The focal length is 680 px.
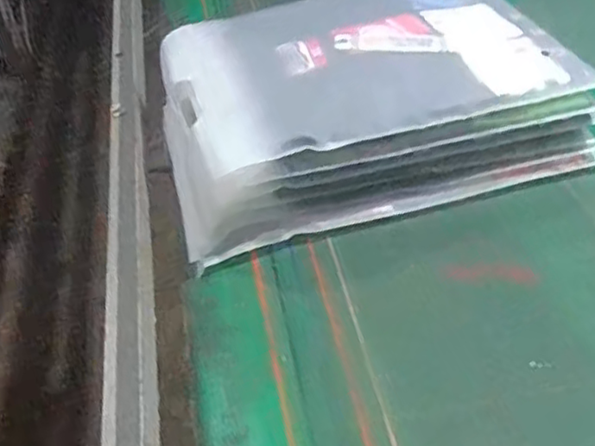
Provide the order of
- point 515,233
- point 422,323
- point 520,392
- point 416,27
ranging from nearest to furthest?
1. point 520,392
2. point 422,323
3. point 515,233
4. point 416,27

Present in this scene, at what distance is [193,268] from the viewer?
22.13 inches

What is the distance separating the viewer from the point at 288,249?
1.832ft

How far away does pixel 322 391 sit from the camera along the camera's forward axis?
1.524ft

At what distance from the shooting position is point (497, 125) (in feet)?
1.875

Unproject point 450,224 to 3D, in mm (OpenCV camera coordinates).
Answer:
(129, 1, 573)

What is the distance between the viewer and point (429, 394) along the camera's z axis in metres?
0.458

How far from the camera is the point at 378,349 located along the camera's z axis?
488 mm

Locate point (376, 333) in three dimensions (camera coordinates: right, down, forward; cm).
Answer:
(5.8, 8.1, 49.9)

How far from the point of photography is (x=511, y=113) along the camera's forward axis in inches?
22.45

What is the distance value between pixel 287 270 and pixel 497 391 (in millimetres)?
183

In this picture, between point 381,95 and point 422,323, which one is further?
point 381,95

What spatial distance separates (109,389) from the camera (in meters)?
0.509

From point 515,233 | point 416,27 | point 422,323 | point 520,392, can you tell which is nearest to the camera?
point 520,392

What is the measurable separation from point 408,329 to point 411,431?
8.2 cm

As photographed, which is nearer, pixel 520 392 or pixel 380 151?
pixel 520 392

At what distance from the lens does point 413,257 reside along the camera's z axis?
547 mm

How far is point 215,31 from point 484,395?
0.441 m

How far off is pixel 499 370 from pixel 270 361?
15.8cm

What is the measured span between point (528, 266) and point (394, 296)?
110mm

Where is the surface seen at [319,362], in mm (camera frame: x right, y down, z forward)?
(16, 98, 482)

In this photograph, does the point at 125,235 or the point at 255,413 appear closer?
the point at 255,413

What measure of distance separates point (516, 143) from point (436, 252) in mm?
125
